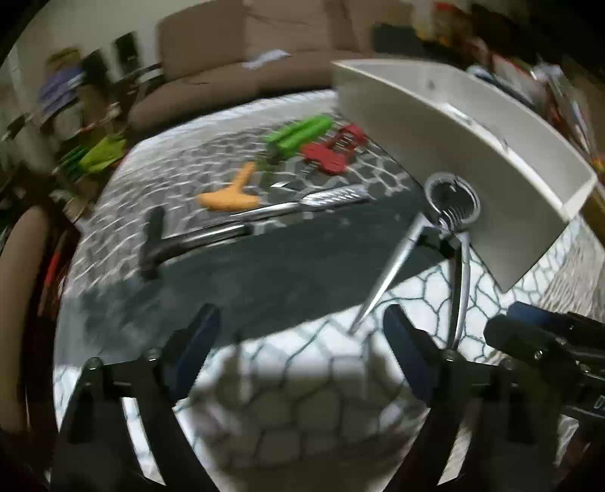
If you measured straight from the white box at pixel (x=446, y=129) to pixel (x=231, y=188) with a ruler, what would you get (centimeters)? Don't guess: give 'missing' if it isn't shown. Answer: 22.7 centimeters
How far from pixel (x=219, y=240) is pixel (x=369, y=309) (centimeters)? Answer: 14.9 centimeters
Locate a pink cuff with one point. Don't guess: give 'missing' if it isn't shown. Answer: missing
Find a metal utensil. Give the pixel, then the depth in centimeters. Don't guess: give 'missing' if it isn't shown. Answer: (x=326, y=199), 23.2 centimeters
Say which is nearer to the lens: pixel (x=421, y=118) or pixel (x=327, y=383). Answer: pixel (x=327, y=383)
